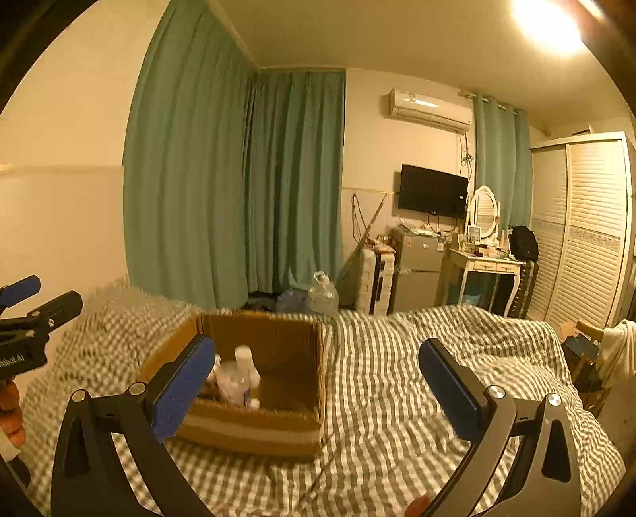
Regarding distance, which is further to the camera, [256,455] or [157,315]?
[157,315]

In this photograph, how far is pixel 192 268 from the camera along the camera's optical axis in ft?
4.721

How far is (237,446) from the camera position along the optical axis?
27.6 centimetres

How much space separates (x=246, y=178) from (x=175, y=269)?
133.5cm

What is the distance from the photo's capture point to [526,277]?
72.46 inches

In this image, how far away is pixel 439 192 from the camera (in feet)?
6.899

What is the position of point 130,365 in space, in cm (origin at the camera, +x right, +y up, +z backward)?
(-40.5, -21.4, -38.4)

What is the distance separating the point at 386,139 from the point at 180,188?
188.9 cm

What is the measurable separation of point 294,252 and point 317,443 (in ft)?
6.907

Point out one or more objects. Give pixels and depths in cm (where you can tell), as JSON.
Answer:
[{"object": "box", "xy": [254, 430], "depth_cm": 25.9}, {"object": "bed cover", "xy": [398, 398], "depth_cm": 42.3}, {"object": "bottle", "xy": [239, 378], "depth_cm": 39.3}, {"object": "wardrobe", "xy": [588, 239]}]

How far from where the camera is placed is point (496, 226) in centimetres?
206.9

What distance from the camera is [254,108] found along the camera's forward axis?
206.5 cm

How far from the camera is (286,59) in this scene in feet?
5.814

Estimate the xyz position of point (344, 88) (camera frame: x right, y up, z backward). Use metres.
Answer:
(0.279, 1.806, -2.006)

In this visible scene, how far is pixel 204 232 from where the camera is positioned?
61.34 inches

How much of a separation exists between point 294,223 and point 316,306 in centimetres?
86.7

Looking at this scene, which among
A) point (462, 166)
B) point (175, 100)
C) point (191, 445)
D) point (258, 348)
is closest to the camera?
point (191, 445)

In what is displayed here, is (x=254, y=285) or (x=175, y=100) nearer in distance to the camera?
(x=175, y=100)
